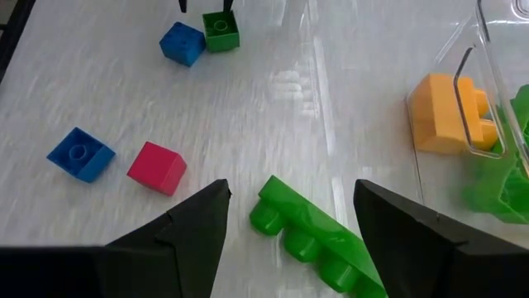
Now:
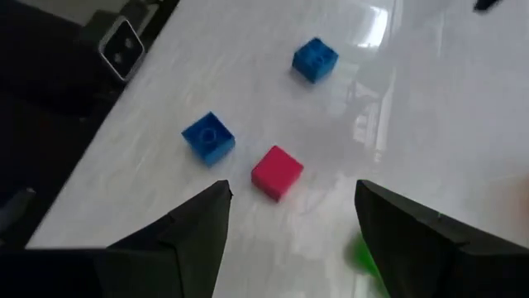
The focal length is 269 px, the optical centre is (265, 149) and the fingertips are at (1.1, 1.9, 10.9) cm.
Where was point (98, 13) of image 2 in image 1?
out of view
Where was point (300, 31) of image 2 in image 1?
[165, 19]
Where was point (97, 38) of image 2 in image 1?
out of view
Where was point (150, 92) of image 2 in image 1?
[11, 125]
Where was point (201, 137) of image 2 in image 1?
[71, 156]
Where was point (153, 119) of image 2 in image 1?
[20, 153]
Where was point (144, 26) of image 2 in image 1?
out of view
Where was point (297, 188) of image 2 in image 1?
[188, 176]
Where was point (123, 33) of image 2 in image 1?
out of view
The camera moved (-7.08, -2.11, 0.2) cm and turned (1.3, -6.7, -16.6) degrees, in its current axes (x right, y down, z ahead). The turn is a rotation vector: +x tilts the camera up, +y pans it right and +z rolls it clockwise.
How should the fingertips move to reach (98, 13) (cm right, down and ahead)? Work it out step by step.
Same point in image 1: out of view, so can't triangulate
Depth: about 22.4 cm
Right of the camera: about -14.1 cm
Down from the camera: about -11.5 cm
Offset = (right, down, depth) - fingertips = (-14.1, -11.5, 22.4) - (1.1, 1.9, 10.9) = (-15.2, -13.4, 11.5) cm
Between the fingers? no
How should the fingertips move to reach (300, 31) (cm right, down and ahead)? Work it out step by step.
Same point in image 1: (165, 19)
Lens distortion: small
Corrected for the turn = (165, 19) rotated by (-1.3, 6.7, 16.6) degrees = (238, 12)
Disparity in x = 238 - 300 = -62 px
Pixels from centre = 238 - 265 = -27 px
Depth = (focal length * move right - pixels from centre * move ahead) / disparity = (269 * (-7.08) - (-27) * 0.2) / (-62) = (-1904.52 - (-5.4)) / (-62) = -1899.12 / (-62) = 30.6 cm
Right of the camera = (x - centre x) * depth / focal length = (300 - 265) * 30.6 / 269 = 4.0 cm
Down from the camera = (y - centre y) * depth / focal length = (31 - 149) * 30.6 / 269 = -13.4 cm
Offset = (right, down, depth) - fingertips = (4.0, -13.4, 30.6) - (1.1, 1.9, 10.9) = (2.9, -15.3, 19.7) cm
Between the fingers? no
